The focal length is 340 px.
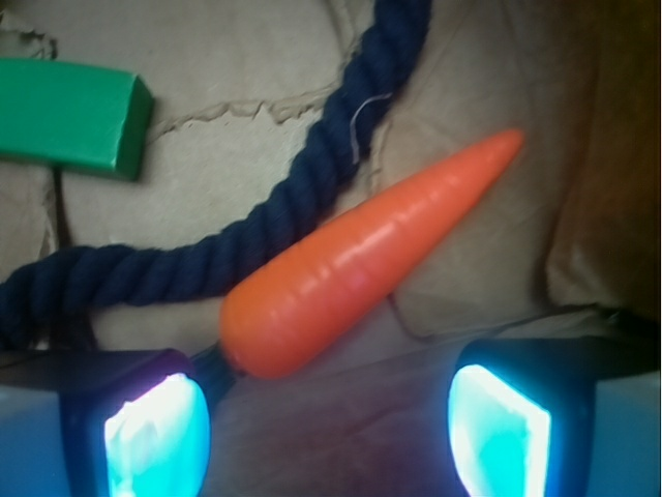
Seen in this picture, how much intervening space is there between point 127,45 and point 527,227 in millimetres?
141

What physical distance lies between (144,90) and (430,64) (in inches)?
3.44

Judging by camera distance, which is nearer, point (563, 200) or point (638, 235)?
point (638, 235)

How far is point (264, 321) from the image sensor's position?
3.39 inches

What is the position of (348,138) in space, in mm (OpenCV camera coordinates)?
(9, -31, 90)

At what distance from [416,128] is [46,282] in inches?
4.50

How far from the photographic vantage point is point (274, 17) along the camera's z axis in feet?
0.339

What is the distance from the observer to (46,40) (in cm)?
10.3

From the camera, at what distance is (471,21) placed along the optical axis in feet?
0.329

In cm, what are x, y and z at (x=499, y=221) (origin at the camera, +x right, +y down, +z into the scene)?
(5.8, -1.0, 10.6)

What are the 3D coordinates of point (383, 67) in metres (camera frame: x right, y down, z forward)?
(0.018, -0.050, 0.089)

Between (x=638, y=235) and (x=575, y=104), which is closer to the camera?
(x=638, y=235)

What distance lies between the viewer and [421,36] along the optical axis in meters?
0.090

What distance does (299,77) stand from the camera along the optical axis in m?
0.105

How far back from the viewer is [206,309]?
107 mm

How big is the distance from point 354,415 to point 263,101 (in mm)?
104

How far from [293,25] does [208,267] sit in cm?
7.9

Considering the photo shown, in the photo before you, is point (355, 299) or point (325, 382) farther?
point (325, 382)

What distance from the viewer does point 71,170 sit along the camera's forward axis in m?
0.099

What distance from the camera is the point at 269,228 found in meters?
0.096

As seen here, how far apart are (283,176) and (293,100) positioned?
23 mm
